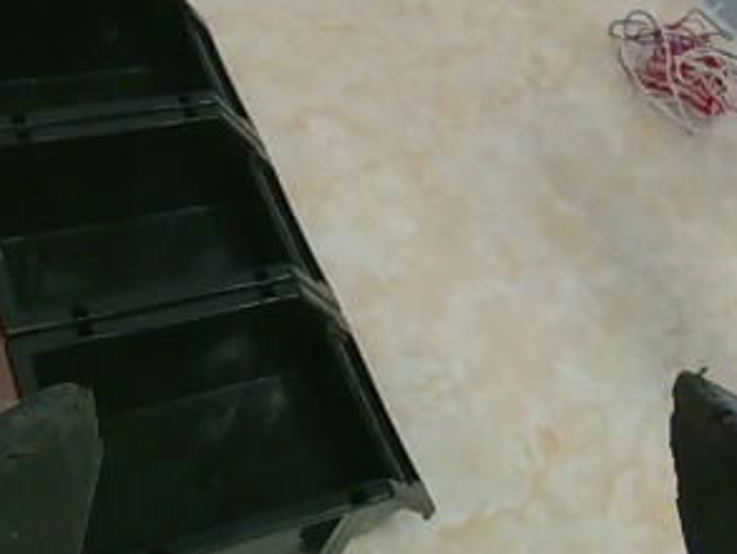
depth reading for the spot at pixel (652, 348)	0.627 m
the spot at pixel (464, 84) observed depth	0.731 m
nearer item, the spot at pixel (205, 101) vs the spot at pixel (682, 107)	The spot at pixel (205, 101)
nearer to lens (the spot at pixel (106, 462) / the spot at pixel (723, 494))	The spot at pixel (723, 494)
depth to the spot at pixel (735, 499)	0.119 m
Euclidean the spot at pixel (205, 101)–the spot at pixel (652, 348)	0.318 m
